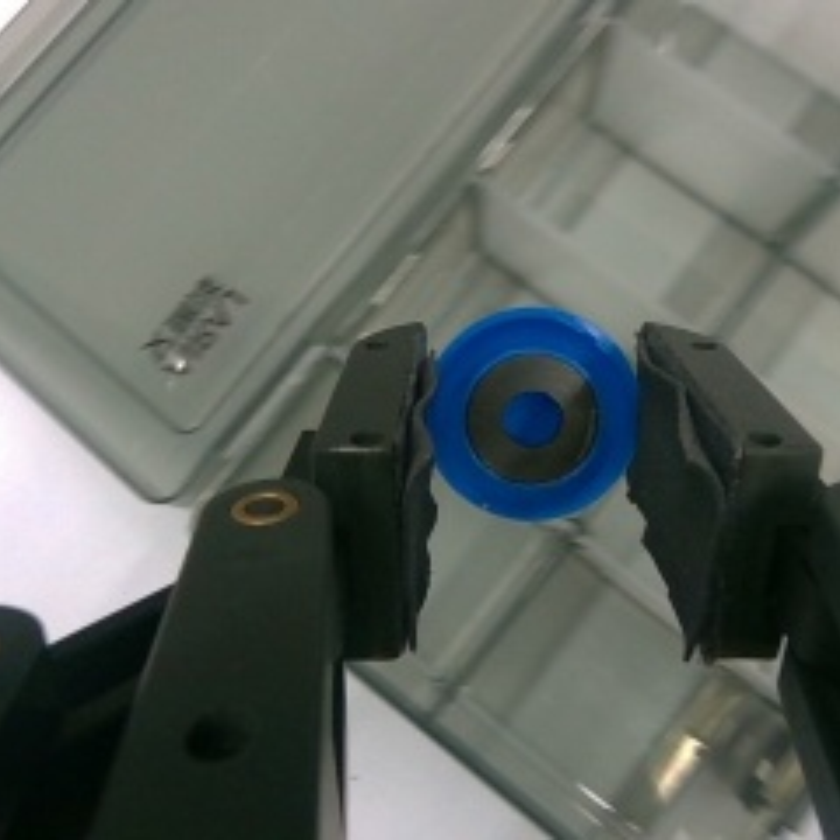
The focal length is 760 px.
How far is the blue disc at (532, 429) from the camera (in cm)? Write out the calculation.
Real span ≈ 2.7 cm
Edge pixels: (532, 309), (532, 519)
Span in pixels = 519 - 309 = 210 px
Distance = focal length × real span / span in pixels = 760 × 2.7 / 210 = 9.8 cm
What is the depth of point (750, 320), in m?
0.202
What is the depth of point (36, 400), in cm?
19.7
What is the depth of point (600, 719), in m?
0.187
